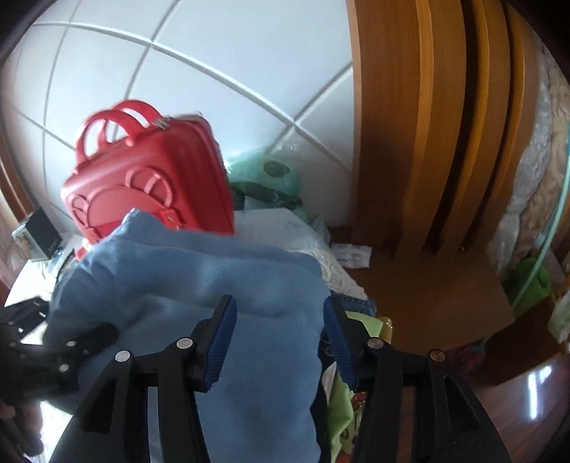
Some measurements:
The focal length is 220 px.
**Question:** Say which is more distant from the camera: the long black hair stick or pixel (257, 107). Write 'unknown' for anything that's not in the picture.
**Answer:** unknown

**Question:** What's the distance to the case from the camera position, in m? Write 'unknown' for anything that's not in the picture.
**Answer:** 0.233 m

